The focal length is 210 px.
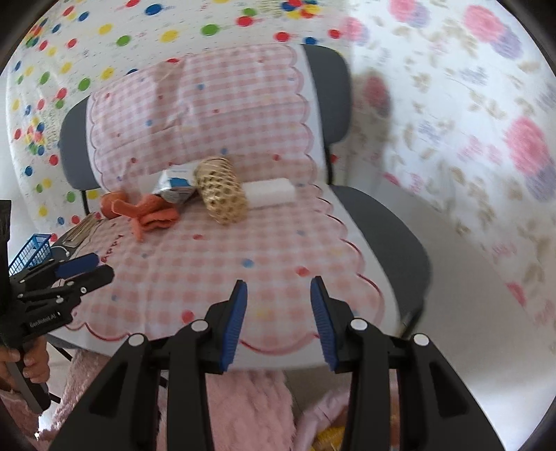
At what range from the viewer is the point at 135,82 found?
0.317 meters

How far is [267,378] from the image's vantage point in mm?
229

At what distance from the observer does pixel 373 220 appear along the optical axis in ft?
1.099

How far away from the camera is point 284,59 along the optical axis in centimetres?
35.7

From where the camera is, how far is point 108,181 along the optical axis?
42.0 cm

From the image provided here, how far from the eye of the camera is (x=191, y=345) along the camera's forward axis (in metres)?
0.064

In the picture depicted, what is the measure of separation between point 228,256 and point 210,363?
23.2 centimetres

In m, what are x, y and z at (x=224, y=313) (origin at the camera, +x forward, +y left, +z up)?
(0.086, 0.023, -0.034)

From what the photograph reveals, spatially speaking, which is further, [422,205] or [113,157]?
[422,205]

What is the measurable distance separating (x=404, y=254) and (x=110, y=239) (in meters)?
0.525

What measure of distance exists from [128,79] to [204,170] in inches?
13.35

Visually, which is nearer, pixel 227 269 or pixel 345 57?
pixel 227 269

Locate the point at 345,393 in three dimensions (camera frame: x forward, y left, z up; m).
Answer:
(0.274, -0.115, -0.269)

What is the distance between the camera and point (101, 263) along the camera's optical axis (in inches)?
10.98

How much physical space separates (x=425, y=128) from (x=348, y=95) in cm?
21.7

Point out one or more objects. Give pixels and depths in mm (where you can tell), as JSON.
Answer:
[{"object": "chair", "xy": [389, 222], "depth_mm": 326}, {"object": "bin", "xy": [334, 432]}, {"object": "wrapper", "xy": [176, 186], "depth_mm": 344}]

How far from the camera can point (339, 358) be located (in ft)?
0.206

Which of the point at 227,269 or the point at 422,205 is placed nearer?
the point at 227,269
